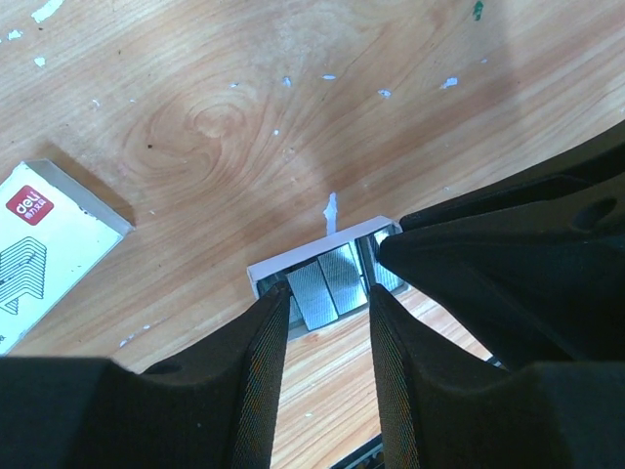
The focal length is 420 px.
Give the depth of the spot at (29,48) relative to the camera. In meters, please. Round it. Maybe 0.11 meters.
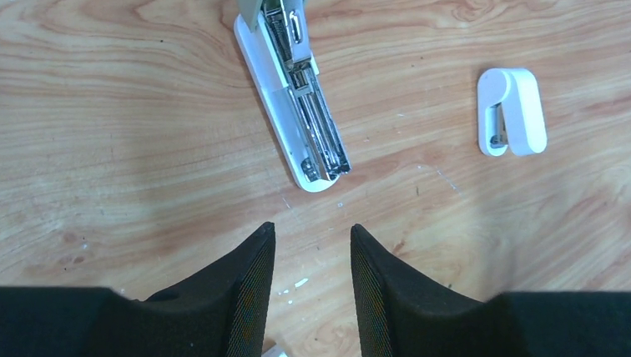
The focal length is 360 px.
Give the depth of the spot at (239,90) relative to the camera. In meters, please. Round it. Maybe 0.19 meters.
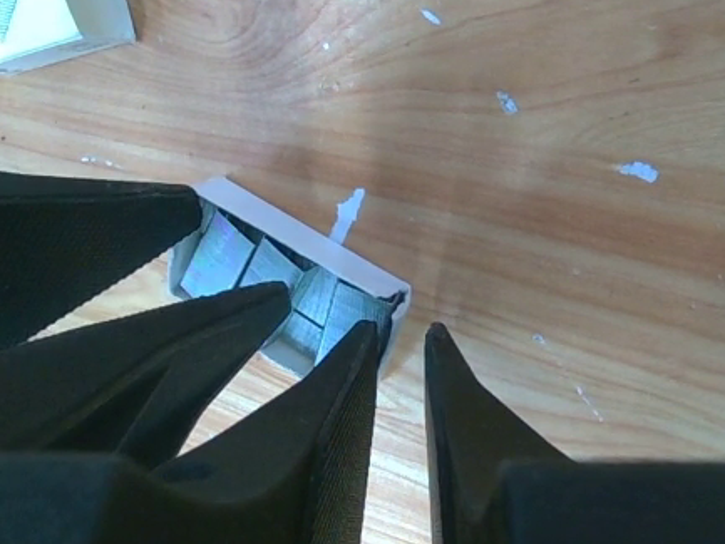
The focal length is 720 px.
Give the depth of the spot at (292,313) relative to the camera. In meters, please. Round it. Maybe 0.16 meters.
